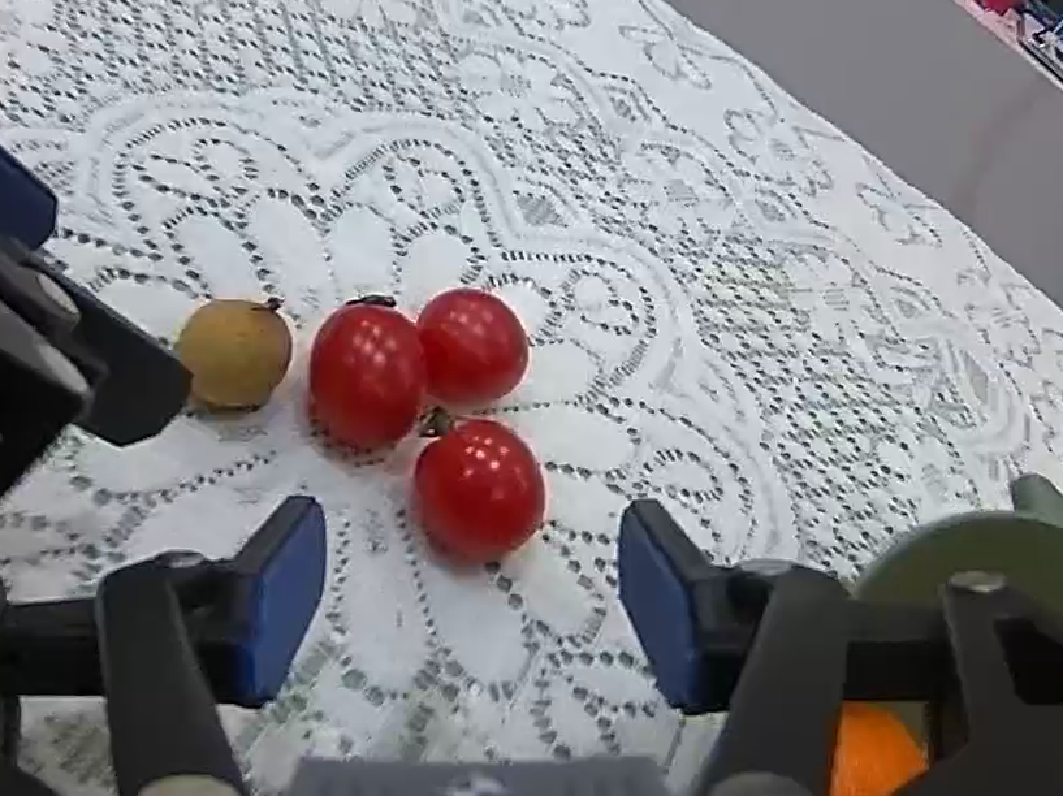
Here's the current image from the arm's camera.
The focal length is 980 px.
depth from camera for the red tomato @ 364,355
8.8 inches

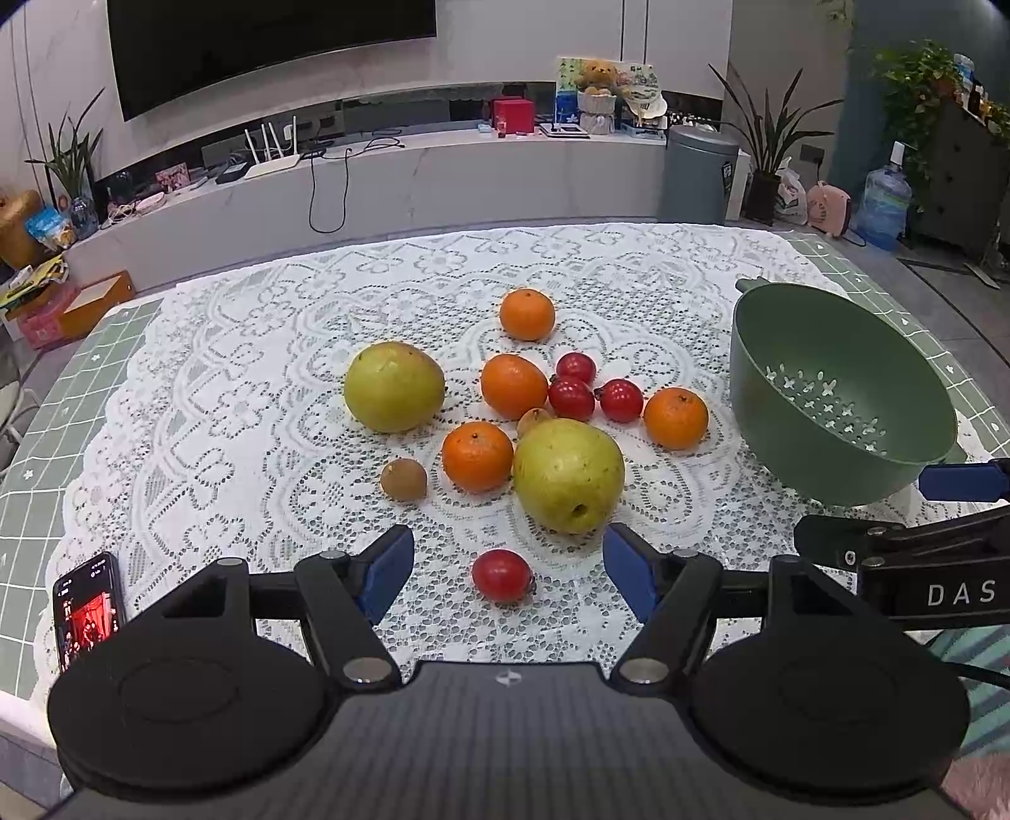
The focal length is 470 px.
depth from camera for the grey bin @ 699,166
50.1 inches

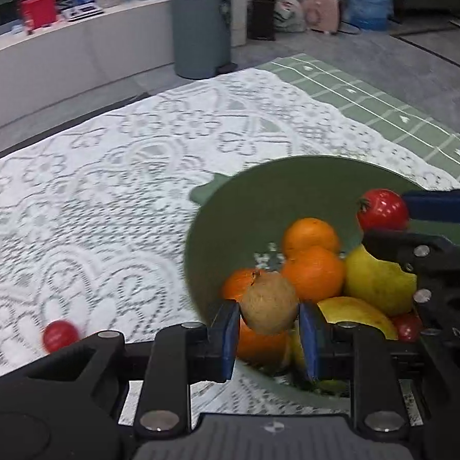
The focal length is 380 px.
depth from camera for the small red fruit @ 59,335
9.1 inches

